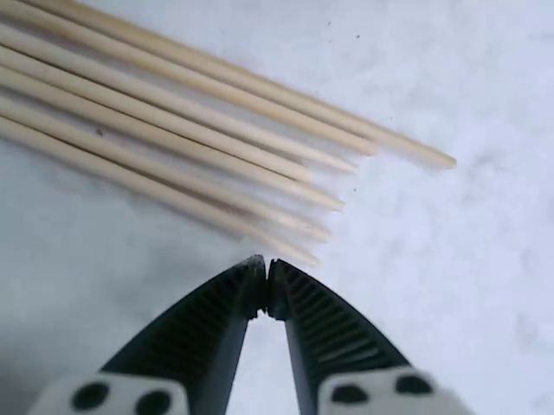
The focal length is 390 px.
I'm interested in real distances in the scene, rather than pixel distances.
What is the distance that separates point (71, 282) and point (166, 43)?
0.09 metres

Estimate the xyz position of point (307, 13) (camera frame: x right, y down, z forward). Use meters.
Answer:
(0.008, -0.073, 0.147)

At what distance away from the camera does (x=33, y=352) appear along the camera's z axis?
0.402ft

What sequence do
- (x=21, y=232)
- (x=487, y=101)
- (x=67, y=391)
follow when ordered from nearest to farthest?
(x=67, y=391)
(x=21, y=232)
(x=487, y=101)

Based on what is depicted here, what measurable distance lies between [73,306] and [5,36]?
86mm

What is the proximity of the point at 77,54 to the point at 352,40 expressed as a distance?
0.322 ft

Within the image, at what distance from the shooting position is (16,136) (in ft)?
0.39

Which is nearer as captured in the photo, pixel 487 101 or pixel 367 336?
pixel 367 336

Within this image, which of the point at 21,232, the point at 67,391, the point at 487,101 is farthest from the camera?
the point at 487,101

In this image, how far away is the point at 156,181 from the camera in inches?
5.25

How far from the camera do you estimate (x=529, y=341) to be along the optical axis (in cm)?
18.0

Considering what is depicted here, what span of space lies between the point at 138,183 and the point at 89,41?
4.8 centimetres

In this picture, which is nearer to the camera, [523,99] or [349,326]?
[349,326]

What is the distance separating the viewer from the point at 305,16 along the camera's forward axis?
14.7 centimetres

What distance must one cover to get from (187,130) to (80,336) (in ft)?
0.25

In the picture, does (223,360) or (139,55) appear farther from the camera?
(139,55)

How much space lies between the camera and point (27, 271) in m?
0.12

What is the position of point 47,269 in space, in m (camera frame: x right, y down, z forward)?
(-0.076, 0.020, 0.124)

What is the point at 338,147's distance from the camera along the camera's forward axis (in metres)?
0.15

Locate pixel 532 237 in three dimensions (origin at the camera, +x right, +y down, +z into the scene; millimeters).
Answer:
(113, 13, 179)

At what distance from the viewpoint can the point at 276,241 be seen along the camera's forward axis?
5.70 inches

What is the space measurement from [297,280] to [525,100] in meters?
0.14

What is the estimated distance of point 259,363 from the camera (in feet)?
0.47
